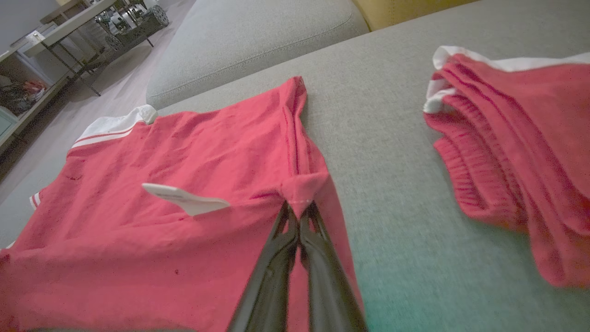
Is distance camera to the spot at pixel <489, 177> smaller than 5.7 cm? No.
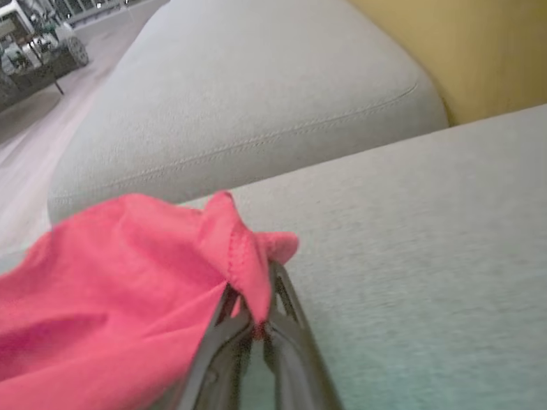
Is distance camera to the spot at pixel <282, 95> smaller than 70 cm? Yes.
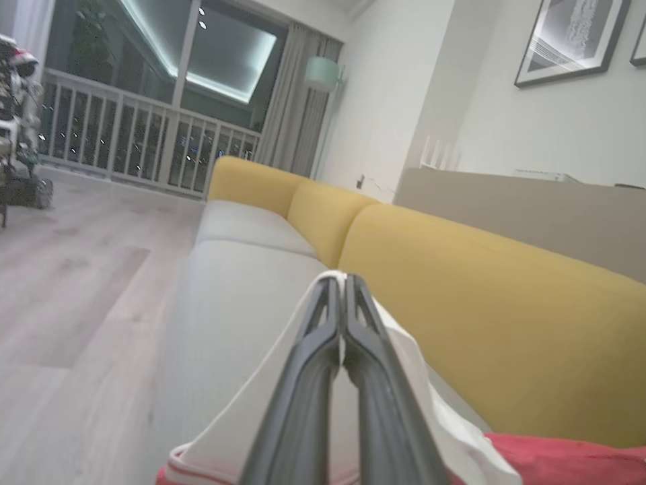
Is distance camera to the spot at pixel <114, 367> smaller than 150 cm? Yes.
